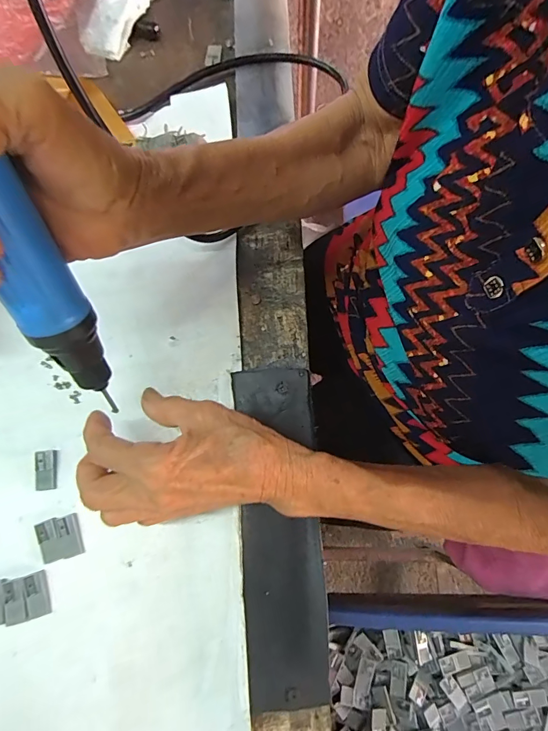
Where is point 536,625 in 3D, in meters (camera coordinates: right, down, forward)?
(0.233, 0.231, 0.322)

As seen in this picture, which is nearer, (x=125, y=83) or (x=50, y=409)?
(x=50, y=409)

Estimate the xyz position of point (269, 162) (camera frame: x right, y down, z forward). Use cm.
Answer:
(-0.2, -12.1, 24.4)

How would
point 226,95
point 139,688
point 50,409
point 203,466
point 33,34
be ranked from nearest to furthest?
point 203,466, point 139,688, point 50,409, point 226,95, point 33,34

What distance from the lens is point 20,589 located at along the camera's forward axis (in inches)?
10.33

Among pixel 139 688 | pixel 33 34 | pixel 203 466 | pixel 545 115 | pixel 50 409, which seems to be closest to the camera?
pixel 545 115

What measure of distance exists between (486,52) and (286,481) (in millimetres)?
239

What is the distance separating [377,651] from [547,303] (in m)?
0.330

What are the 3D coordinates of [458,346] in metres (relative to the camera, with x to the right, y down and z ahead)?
(0.113, -0.011, 0.234)

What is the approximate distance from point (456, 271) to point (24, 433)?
12.68 inches

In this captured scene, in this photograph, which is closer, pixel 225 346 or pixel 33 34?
pixel 225 346

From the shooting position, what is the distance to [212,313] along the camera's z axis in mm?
309

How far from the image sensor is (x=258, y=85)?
1.262 ft

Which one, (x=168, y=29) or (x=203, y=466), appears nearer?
(x=203, y=466)

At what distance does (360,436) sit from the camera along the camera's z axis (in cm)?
55.7

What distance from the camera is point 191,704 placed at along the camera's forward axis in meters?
0.233

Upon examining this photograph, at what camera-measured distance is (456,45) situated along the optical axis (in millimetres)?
195

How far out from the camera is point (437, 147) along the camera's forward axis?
242 millimetres

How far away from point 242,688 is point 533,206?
305 mm

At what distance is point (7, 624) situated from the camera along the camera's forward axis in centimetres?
25.7

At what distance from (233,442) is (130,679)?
171 millimetres

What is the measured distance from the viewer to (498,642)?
33.8 cm

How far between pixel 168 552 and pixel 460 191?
0.287 metres
